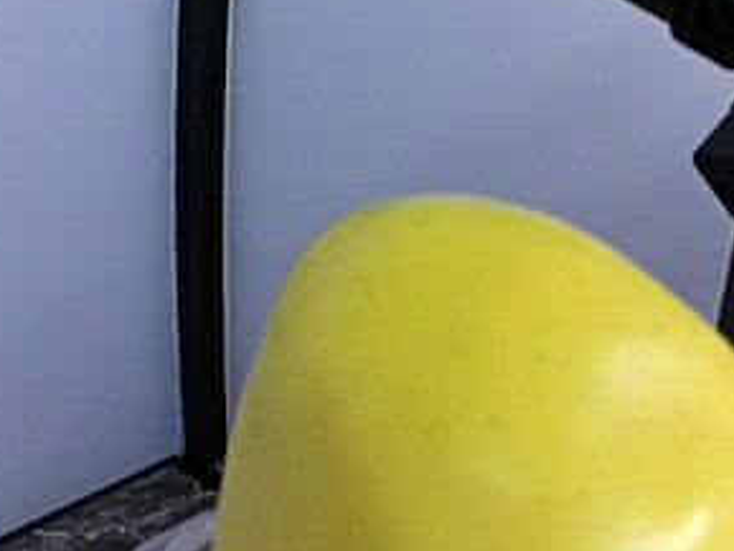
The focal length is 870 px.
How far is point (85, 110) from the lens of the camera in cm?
62.8

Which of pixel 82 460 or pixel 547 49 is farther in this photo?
pixel 82 460

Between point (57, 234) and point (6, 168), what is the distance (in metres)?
0.07

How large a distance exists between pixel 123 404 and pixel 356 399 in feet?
2.26

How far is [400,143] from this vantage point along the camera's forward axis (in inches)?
24.06

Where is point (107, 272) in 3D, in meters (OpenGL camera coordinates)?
(-0.207, 0.001, -0.677)

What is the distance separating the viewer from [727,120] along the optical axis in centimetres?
14.8

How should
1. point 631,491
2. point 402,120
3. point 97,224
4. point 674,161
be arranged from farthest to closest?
point 97,224 > point 402,120 > point 674,161 > point 631,491

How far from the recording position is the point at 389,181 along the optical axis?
0.62 meters

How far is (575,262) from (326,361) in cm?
1.9

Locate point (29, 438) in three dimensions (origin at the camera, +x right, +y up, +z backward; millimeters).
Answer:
(-263, -125, -636)

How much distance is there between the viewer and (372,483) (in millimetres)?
57

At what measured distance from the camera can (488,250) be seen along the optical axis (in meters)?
0.06

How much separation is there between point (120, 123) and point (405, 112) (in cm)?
22.6

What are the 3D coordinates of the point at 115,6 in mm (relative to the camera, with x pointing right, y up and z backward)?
(-195, 203, -629)

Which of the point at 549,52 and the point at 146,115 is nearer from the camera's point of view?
the point at 549,52

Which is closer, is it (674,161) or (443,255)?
(443,255)

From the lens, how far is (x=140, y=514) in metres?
0.65

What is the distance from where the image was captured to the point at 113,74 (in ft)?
2.11

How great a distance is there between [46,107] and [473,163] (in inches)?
12.20

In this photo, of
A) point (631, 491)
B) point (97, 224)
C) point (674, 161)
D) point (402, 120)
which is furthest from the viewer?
point (97, 224)

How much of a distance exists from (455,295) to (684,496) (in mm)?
21

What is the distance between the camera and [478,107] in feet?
1.87
